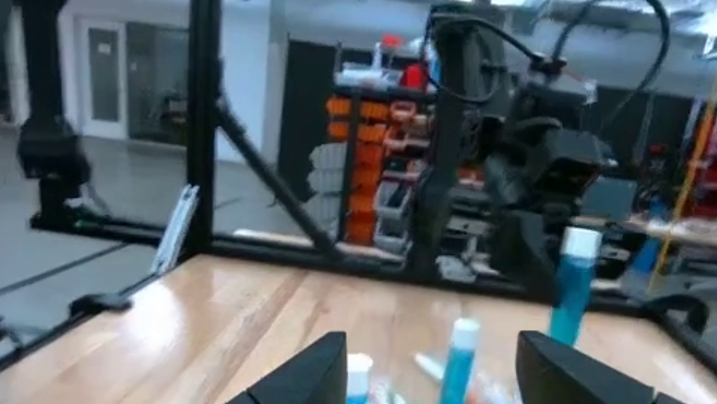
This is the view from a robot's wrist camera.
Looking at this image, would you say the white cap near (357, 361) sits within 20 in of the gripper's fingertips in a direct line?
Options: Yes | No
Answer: Yes
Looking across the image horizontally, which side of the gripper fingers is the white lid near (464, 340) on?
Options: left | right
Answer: right
